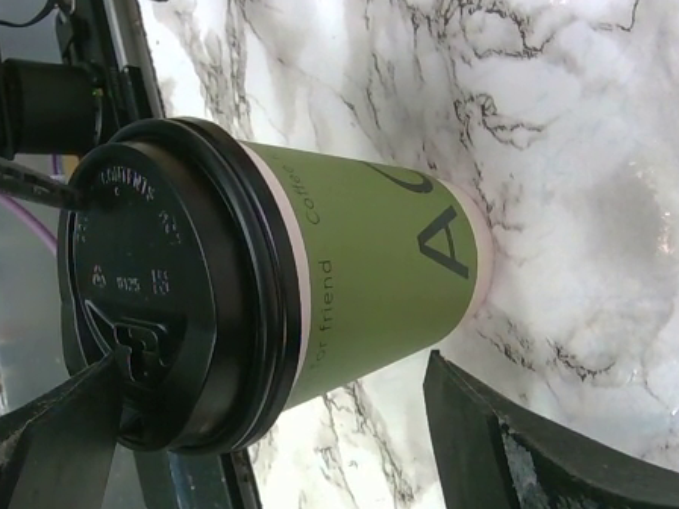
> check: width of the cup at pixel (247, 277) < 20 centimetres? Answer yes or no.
yes
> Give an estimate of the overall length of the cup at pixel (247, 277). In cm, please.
13.5
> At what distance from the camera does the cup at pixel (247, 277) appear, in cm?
12.7
